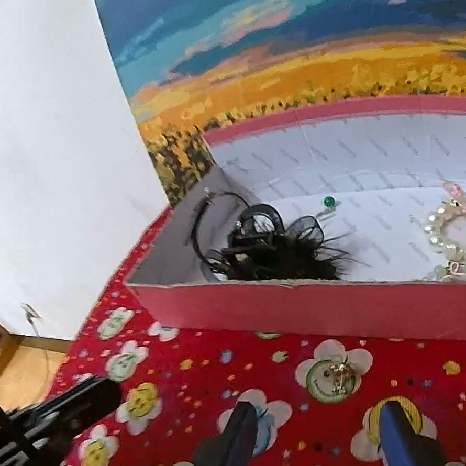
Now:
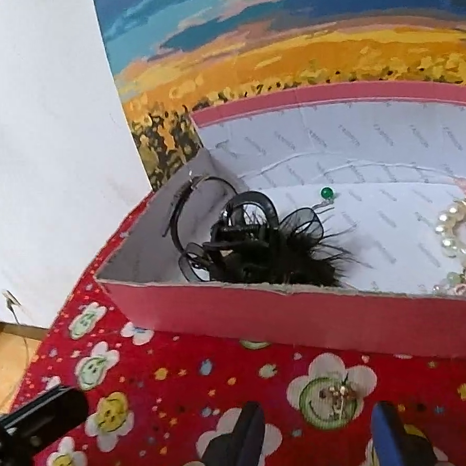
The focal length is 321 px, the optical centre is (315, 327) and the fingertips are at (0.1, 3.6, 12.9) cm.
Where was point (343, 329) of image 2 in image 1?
[342, 317]
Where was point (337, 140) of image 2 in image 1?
[336, 153]
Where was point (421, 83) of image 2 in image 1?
[408, 97]
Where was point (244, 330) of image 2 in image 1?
[257, 324]
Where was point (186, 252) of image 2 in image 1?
[205, 258]
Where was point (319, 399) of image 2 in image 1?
[323, 378]
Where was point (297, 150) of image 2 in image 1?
[300, 163]
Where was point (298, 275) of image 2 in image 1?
[302, 275]
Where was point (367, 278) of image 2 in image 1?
[364, 276]
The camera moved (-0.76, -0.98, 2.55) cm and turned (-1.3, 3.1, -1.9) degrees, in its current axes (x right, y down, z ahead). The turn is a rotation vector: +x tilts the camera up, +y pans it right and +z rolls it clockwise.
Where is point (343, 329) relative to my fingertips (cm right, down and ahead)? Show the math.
Match in image 1: (342, 317)
Lens distortion: small
With the camera's turn undone = (342, 317) rotated by (1.3, -3.1, 1.9) degrees = (325, 310)
Parallax in y = 310 − 329 = -19 px
Pixels from centre = 310 − 327 = -17 px
Depth = (focal length × move down − pixels from centre × move ahead) ÷ parallax = (321 × (-0.98) − (-17) × 2.55) ÷ (-19) = (-314.58 − (-43.35)) ÷ (-19) = -271.23 ÷ (-19) = 14.3 cm
Right of the camera = (x − centre x) × depth ÷ focal length = (343 − 315) × 14.3 ÷ 321 = 1.2 cm
Down from the camera = (y − centre y) × depth ÷ focal length = (329 − 327) × 14.3 ÷ 321 = 0.1 cm
Offset = (right, down, depth) − fingertips = (1.2, 0.1, 14.3) − (0.1, 3.6, 12.9) = (1.1, -3.5, 1.4) cm
Between the fingers? no
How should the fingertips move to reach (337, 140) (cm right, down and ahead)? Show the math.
Match in image 1: (336, 153)
Lens distortion: large, but it has little effect on this depth
With the camera's turn undone = (336, 153) rotated by (1.3, -3.1, 1.9) degrees = (325, 144)
Parallax in x = 325 − 337 = -12 px
Pixels from centre = 325 − 315 = 10 px
Depth = (focal length × move right − pixels from centre × move ahead) ÷ parallax = (321 × (-0.76) − 10 × 2.55) ÷ (-12) = (-243.96 − 25.5) ÷ (-12) = -269.46 ÷ (-12) = 22.5 cm
Right of the camera ≈ 1.8 cm
Down from the camera ≈ -15.0 cm
Offset = (right, down, depth) − fingertips = (1.8, -15.0, 22.5) − (0.1, 3.6, 12.9) = (1.7, -18.6, 9.6) cm
Between the fingers? no
